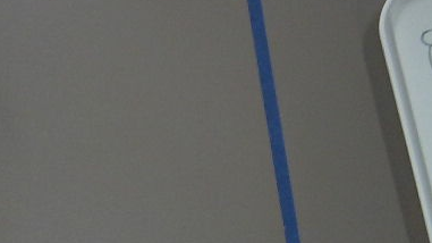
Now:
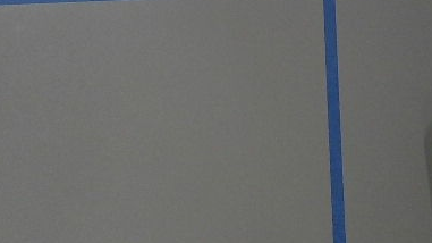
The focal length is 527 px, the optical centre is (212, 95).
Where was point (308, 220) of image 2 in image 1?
[244, 151]
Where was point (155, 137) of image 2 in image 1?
[64, 84]
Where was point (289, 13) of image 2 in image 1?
out of view
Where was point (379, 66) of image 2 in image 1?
out of view
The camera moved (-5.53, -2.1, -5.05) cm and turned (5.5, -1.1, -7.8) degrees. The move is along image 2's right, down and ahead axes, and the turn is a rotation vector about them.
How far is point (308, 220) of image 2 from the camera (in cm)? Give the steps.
Match in image 1: (244, 151)
Lens distortion: small
Without the rotation = (244, 151) rotated by (-5.5, 1.1, 7.8) degrees = (243, 207)
Parallax in x = 243 − 308 = -65 px
Pixels from centre = 243 − 212 = 31 px
Depth = (focal length × move right − pixels from centre × move ahead) ÷ parallax = (527 × (-5.53) − 31 × (-5.05)) ÷ (-65) = (-2914.31 − (-156.55)) ÷ (-65) = -2757.76 ÷ (-65) = 42.4 cm
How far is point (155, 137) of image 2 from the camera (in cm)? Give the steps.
Match in image 1: (64, 84)
Lens distortion: small
Without the rotation = (64, 84) rotated by (-5.5, 1.1, 7.8) degrees = (74, 115)
Parallax in x = 74 − 155 = -81 px
Pixels from centre = 74 − 212 = -138 px
Depth = (focal length × move right − pixels from centre × move ahead) ÷ parallax = (527 × (-5.53) − (-138) × (-5.05)) ÷ (-81) = (-2914.31 − 696.9) ÷ (-81) = -3611.21 ÷ (-81) = 44.6 cm
